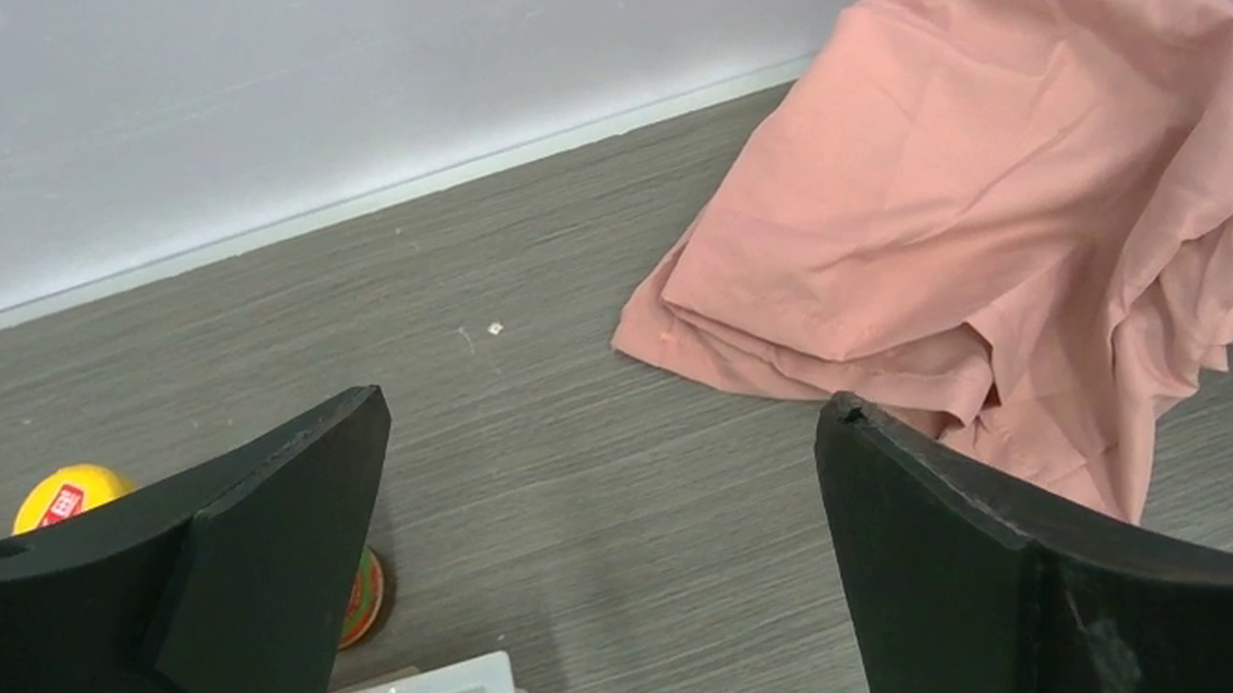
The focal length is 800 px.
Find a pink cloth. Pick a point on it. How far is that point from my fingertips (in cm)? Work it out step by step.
Where the fingertips would meet: at (593, 408), depth: about 14.9 cm
Pink cloth: at (1066, 150), depth: about 36.1 cm
Forward = object depth - fingertip depth = 36.1 - 14.9 = 21.2 cm
Right of the fingertips: about 21.1 cm
Down from the fingertips: about -9.2 cm
Total distance = sqrt(forward^2 + right^2 + down^2) = sqrt(21.2^2 + 21.1^2 + (-9.2)^2) = 31.3 cm
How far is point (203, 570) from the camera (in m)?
0.085
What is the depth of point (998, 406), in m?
0.356
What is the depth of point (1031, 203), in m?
0.362
